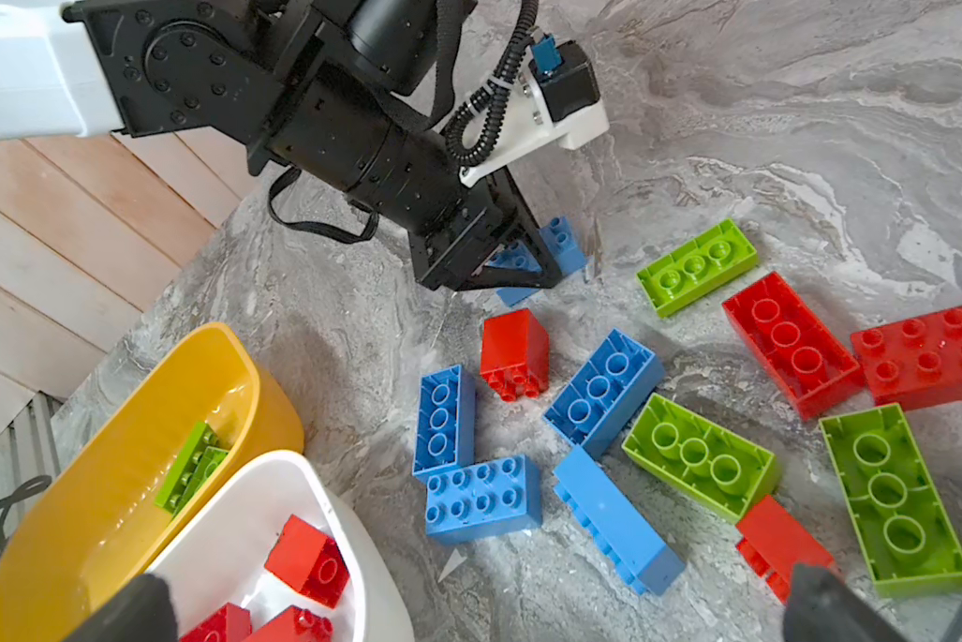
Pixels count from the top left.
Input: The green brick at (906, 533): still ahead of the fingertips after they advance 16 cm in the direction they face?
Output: No.
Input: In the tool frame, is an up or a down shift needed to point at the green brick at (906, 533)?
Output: Down.
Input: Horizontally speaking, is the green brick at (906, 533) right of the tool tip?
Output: Yes.
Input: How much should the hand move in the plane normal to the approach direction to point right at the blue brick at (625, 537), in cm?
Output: 7.1 cm right / 15.0 cm down.
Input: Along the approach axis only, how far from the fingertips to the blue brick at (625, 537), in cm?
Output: About 13.6 cm.
